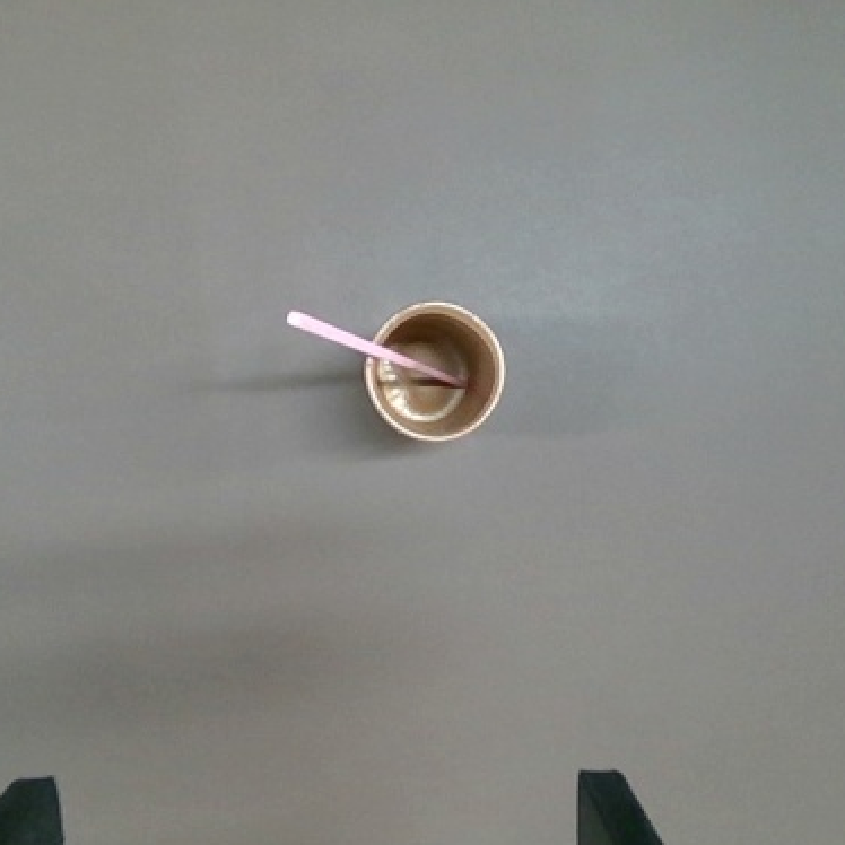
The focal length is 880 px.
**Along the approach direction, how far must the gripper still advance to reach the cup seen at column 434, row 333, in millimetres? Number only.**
424

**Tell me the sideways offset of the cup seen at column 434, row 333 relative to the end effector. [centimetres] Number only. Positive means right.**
5.2

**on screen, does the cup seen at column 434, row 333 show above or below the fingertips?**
above

